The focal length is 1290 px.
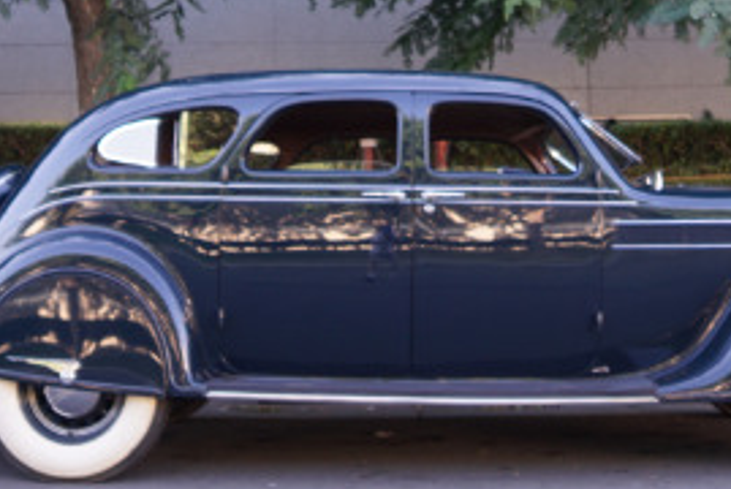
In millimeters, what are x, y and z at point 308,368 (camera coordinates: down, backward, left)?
(542, -5764, 249)

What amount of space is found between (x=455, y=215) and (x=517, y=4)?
329cm

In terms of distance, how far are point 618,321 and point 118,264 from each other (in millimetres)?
2204

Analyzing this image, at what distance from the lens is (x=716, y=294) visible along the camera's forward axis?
5723 mm

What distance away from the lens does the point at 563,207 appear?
575cm

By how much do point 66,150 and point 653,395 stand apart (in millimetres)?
2852

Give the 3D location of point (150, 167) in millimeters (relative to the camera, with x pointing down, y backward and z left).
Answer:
(-355, -5913, 977)

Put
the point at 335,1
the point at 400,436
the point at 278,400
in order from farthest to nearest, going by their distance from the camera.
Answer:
the point at 335,1
the point at 400,436
the point at 278,400

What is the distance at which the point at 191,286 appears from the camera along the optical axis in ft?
18.8

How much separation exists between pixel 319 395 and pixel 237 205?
91 centimetres

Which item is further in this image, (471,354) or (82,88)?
(82,88)

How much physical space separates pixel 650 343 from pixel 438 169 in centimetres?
123

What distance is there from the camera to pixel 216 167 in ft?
19.2

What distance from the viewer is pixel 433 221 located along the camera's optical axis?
5.75m

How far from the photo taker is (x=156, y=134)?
6003mm

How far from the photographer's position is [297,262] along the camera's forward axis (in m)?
5.73

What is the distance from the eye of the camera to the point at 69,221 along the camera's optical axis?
5818 millimetres

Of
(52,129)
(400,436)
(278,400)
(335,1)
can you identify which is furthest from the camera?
(52,129)

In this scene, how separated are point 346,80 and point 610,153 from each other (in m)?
1.30

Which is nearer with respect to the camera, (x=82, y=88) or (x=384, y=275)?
(x=384, y=275)

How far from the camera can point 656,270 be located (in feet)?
18.8

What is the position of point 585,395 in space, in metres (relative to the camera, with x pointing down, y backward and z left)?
(0.65, -5.61, -0.95)
